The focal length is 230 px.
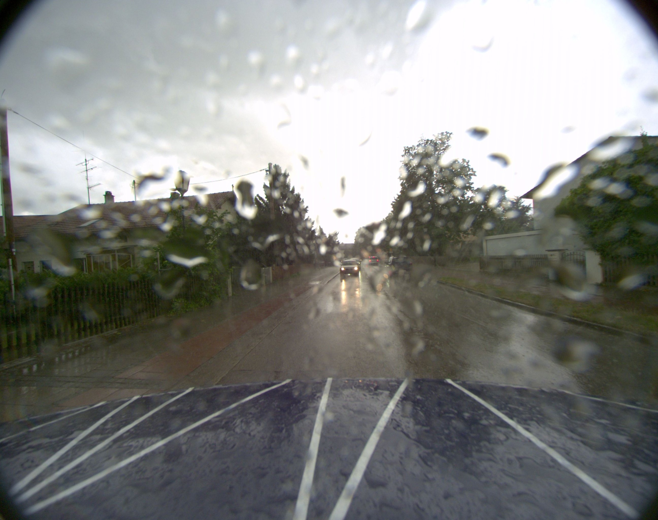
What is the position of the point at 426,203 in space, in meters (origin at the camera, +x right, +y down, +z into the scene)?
(12.08, -7.42, 28.92)

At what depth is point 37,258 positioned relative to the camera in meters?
16.1

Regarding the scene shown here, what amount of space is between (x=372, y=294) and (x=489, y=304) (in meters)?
4.40

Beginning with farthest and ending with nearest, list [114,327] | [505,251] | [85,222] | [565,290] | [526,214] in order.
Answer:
[526,214] > [505,251] > [85,222] > [565,290] > [114,327]

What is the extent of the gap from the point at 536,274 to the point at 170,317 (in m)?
15.0

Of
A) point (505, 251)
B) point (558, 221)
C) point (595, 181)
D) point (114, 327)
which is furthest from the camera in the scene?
point (505, 251)

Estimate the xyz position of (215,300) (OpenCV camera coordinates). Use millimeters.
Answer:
(-4131, 1349, 8287)

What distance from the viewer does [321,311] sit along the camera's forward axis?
7.50 metres

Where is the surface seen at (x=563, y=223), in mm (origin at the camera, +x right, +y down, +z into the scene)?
(13265, -2225, 13126)

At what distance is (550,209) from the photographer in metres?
22.7

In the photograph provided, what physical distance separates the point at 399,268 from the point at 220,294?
11682mm

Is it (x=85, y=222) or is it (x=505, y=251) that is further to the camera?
(x=505, y=251)

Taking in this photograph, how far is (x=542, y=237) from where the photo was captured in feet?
61.1

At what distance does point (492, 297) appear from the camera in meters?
8.20

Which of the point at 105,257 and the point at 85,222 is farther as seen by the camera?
the point at 85,222

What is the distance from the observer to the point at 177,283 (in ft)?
22.4

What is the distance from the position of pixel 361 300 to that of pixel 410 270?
27.6 feet

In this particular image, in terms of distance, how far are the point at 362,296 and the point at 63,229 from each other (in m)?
21.3

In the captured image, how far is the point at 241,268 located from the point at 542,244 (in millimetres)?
23257

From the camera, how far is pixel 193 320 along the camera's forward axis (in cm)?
681

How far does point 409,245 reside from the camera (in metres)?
33.7

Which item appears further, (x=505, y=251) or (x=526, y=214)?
(x=526, y=214)

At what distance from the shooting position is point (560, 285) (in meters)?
9.62
